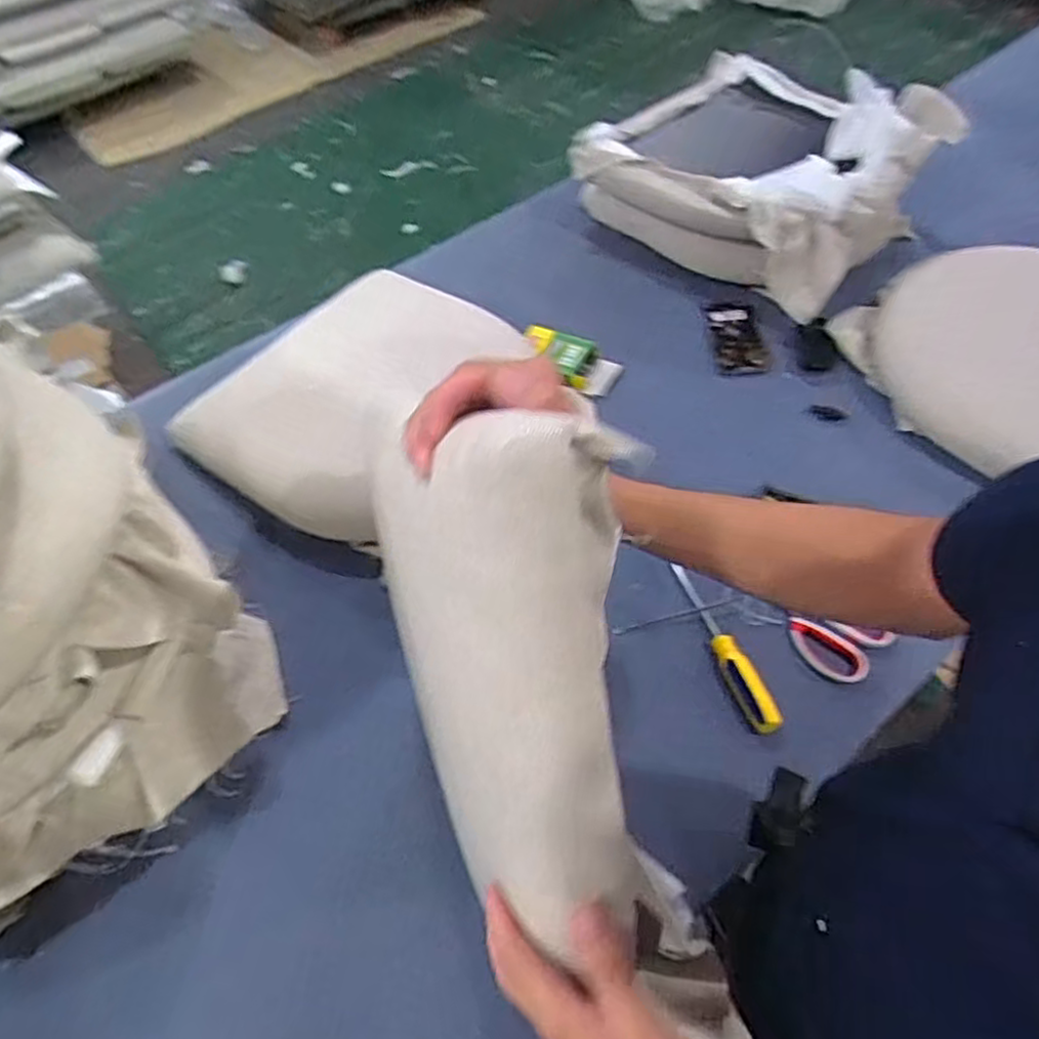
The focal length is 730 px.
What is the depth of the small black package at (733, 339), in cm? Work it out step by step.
Edges: (736, 303), (736, 376)
Actual size: about 11.1 cm
Size in the image = 376 - 303 = 73 px
Distance from the camera = focal length * actual size / size in the image = 730 * 11.1 / 73 = 111.0 cm
